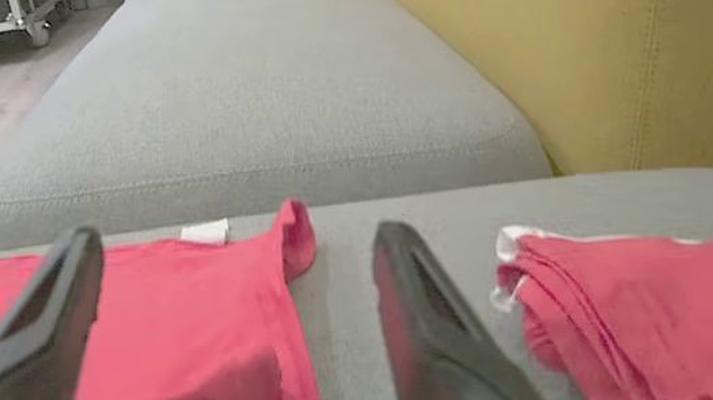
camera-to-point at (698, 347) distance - 0.228 metres.
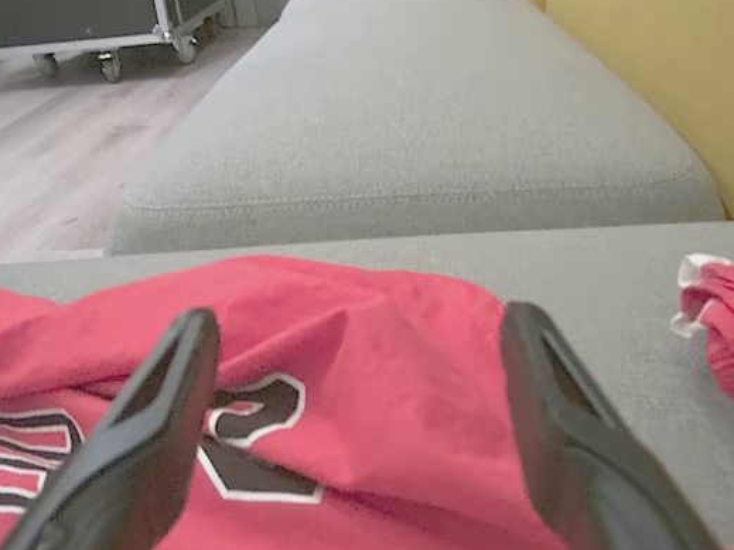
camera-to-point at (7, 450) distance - 0.245 metres.
